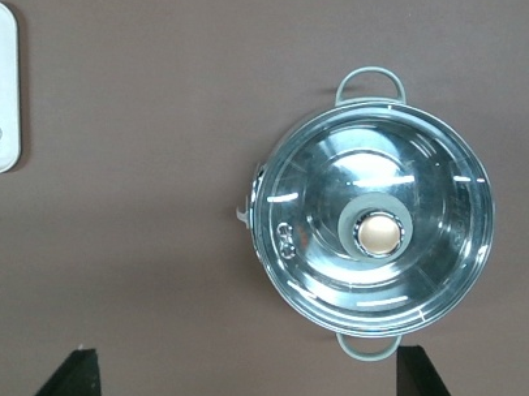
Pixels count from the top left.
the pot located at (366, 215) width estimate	25.1 centimetres
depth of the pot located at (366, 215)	46.6 centimetres
